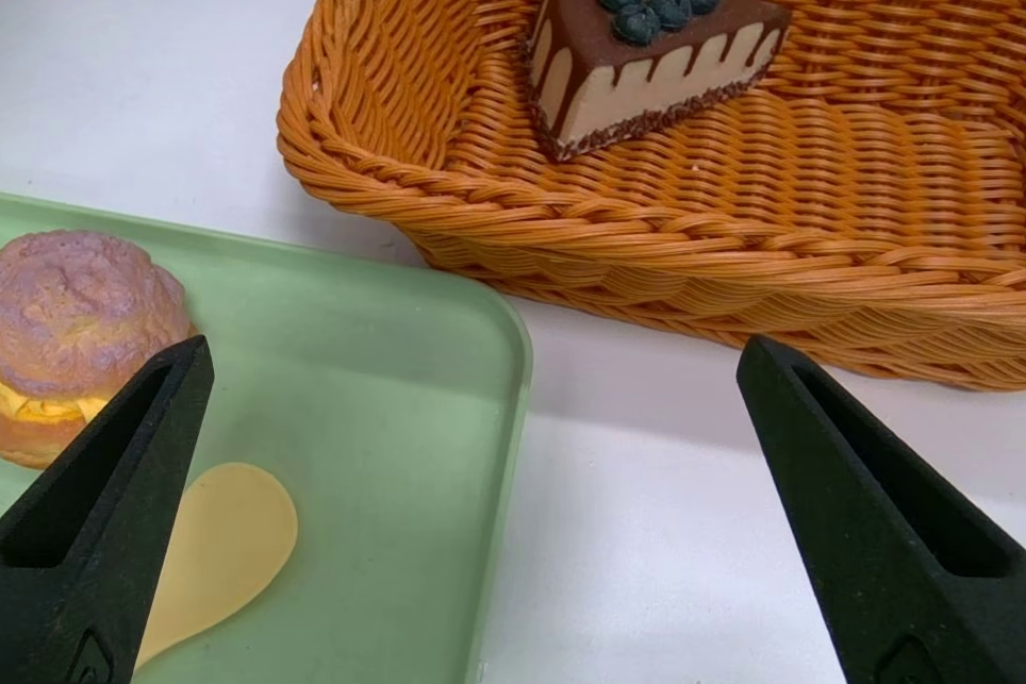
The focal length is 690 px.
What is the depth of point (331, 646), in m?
0.21
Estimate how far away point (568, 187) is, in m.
0.27
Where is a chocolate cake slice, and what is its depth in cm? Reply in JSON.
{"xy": [636, 60], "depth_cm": 24.0}
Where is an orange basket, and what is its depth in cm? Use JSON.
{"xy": [646, 240], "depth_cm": 17.0}
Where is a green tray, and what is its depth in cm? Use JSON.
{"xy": [371, 354], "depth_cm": 25.8}
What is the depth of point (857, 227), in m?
0.26
